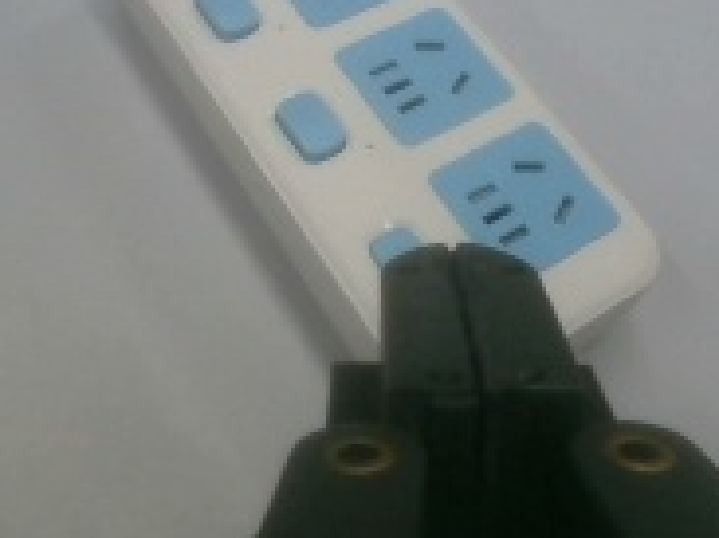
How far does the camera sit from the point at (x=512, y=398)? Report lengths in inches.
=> 3.2 inches.
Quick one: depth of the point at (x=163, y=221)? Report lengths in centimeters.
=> 22.6 centimeters.
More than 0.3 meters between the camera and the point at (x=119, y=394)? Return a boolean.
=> False
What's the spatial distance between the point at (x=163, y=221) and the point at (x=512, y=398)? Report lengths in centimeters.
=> 16.0 centimeters.
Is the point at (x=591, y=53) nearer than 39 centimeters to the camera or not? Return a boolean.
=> True
